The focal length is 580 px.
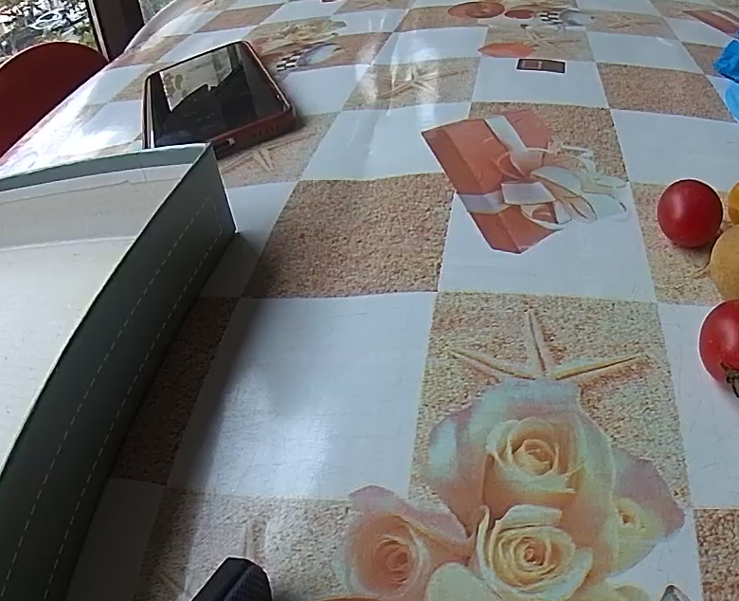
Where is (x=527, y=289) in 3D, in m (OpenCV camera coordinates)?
(0.045, -0.004, 0.163)

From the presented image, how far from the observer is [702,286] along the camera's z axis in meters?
0.155

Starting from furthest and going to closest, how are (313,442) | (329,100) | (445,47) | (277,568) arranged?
(445,47)
(329,100)
(313,442)
(277,568)

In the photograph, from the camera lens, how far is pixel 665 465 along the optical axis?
115mm

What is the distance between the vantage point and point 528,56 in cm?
30.5

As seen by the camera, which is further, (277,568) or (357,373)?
(357,373)

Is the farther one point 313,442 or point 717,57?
point 717,57

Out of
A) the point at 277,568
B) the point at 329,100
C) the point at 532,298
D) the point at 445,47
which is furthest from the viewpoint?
the point at 445,47

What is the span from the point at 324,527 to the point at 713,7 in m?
0.505

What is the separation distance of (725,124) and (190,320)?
0.242 meters

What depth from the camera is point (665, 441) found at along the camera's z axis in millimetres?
120

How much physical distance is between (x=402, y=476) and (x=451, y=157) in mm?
139

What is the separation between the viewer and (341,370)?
0.502 ft

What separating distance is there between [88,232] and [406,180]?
133 mm

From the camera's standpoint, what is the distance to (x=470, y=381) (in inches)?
5.61

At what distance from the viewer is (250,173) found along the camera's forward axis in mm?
244

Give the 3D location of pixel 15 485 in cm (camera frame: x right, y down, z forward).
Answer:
(-7.9, 3.4, 10.5)

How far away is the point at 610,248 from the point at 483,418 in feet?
0.250

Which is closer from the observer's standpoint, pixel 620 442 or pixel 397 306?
pixel 620 442

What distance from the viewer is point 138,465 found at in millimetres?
142

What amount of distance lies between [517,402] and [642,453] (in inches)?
1.28

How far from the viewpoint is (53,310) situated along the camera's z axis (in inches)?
7.75

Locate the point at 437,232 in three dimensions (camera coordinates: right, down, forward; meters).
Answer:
(0.021, -0.022, 0.189)
